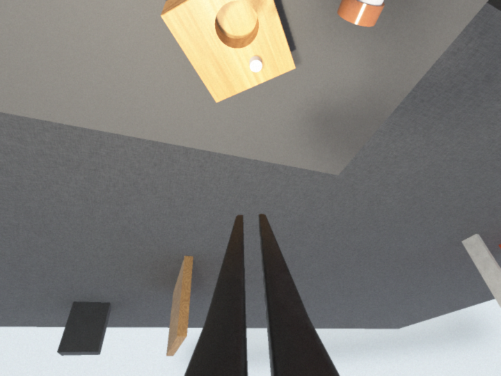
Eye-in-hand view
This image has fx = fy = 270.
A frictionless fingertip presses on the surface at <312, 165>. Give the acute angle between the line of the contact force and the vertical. 0°.
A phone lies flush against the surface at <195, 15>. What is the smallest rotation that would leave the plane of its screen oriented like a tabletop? 0°.
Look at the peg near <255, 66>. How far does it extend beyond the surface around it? 0.007 meters.
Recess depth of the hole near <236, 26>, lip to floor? 0.018 meters.
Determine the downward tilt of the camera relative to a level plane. 38°.
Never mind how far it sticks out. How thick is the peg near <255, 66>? 0.010 meters.
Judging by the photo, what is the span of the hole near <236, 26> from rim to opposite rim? 0.034 meters.
